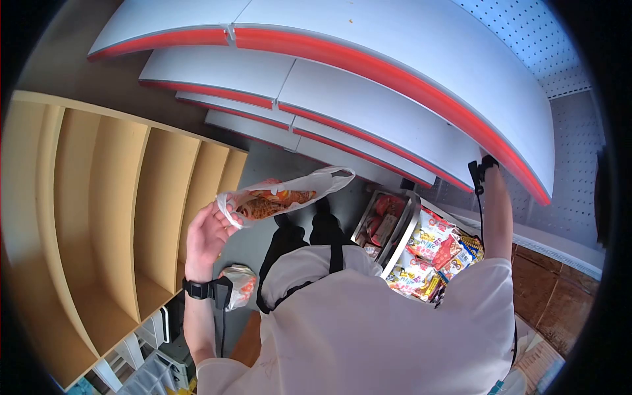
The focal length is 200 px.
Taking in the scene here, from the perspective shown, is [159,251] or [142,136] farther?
[159,251]

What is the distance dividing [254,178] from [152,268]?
0.965 m

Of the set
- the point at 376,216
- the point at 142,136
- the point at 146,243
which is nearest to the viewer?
the point at 142,136

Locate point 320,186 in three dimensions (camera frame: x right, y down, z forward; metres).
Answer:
(0.076, -0.051, 0.880)

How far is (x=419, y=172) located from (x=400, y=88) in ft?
2.234

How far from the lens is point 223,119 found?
126.0 centimetres

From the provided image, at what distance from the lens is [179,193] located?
0.777 meters

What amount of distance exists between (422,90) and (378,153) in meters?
0.607

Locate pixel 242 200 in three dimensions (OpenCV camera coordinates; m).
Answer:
(-0.269, 0.014, 0.872)

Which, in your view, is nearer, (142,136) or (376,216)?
(142,136)

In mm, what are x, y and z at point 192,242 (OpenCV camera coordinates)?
(-201, 82, 322)

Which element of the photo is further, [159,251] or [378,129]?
[159,251]

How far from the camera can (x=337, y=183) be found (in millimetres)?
760

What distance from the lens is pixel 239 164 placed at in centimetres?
137.7

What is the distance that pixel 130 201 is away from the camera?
475 mm

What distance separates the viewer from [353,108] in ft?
1.707

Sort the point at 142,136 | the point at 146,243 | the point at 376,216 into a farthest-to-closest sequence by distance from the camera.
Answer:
1. the point at 376,216
2. the point at 146,243
3. the point at 142,136

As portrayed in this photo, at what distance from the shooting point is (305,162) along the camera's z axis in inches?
56.41

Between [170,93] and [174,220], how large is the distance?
2.454ft

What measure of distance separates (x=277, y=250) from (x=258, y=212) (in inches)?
8.25

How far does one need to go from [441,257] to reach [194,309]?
79.3 cm

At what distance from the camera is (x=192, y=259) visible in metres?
0.325

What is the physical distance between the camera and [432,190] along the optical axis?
0.961m
